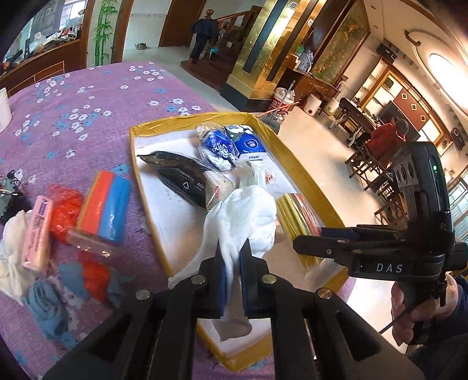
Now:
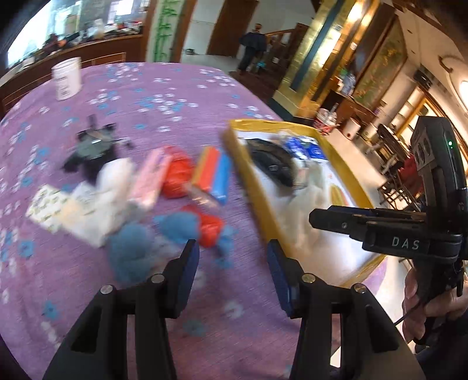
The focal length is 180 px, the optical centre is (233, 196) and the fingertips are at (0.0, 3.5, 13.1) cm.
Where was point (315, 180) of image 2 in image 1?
[245, 188]
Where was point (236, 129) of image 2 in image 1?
[141, 136]
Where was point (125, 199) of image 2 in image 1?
[21, 261]
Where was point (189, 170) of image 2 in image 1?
[78, 210]
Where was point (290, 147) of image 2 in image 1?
[210, 147]
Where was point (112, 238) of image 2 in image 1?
[24, 300]
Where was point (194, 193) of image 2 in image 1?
[81, 239]
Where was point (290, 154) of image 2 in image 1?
[202, 165]
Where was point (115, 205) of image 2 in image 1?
[17, 268]
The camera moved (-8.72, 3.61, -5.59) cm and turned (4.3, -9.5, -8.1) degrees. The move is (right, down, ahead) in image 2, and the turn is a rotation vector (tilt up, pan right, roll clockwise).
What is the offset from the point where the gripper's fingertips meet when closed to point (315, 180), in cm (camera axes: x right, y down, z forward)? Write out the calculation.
In image 1: (245, 188)
Lens distortion: too large to triangulate
Estimated depth ≈ 27.9 cm
Right of the camera ≈ 13.7 cm
Down from the camera ≈ -2.7 cm
From the fingertips = (right, down, depth) − fingertips = (13.7, -2.7, 27.9) − (0.0, 3.5, 13.1) = (13.7, -6.2, 14.8) cm
Is that point where the fingertips would close? no
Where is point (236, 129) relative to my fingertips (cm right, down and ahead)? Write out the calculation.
In image 1: (141, 136)
Lens distortion: too large to triangulate
Estimated depth ≈ 31.4 cm
Right of the camera ≈ 0.6 cm
Down from the camera ≈ -12.4 cm
From the fingertips = (right, down, depth) − fingertips = (0.6, -12.4, 31.4) − (0.0, 3.5, 13.1) = (0.6, -15.9, 18.3) cm
Is that point where the fingertips would close? no
